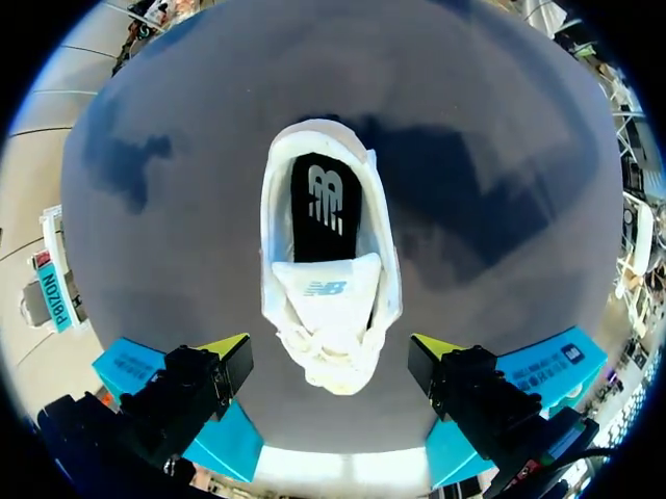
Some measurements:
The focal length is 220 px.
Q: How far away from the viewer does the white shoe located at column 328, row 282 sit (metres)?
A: Close to 0.132 metres.
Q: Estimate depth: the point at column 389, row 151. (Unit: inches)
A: Depth: 7.9 inches.
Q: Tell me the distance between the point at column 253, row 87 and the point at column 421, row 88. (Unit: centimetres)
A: Estimated: 18.9 centimetres.
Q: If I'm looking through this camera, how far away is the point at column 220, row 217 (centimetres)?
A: Approximately 23.5 centimetres.
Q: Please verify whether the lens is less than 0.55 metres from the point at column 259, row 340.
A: yes
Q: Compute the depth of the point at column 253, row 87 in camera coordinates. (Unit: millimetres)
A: It's 187 millimetres away.
